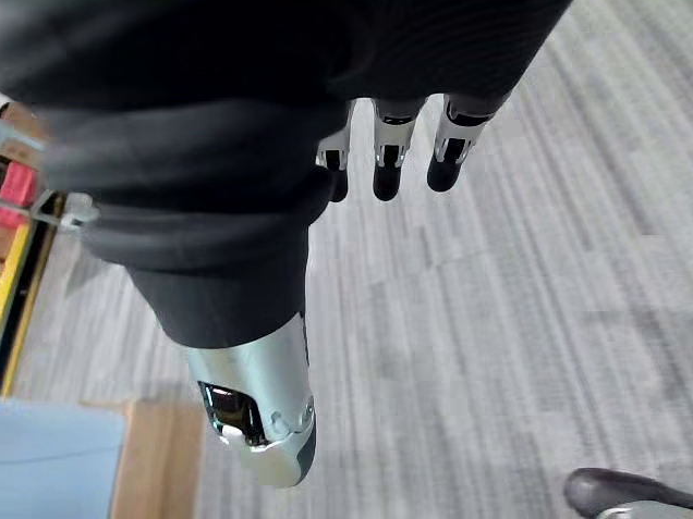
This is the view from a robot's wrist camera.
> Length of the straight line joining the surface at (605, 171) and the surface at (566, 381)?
The segment joining the surface at (605, 171) and the surface at (566, 381) has a length of 35.6cm.
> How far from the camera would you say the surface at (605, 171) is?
The z-distance from the camera to the surface at (605, 171) is 57.0cm.
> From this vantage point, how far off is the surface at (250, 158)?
The surface at (250, 158) is at a depth of 4.5cm.
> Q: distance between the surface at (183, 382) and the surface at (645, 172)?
The distance separating the surface at (183, 382) and the surface at (645, 172) is roughly 118.0cm.
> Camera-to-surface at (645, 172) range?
The camera sees the surface at (645, 172) at a depth of 53.6cm.
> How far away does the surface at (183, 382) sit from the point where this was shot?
The camera's distance to the surface at (183, 382) comes out to 98.1cm.
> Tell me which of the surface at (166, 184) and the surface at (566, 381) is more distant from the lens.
Comparing how far the surface at (166, 184) and the surface at (566, 381) are from the camera, the farther is the surface at (566, 381).
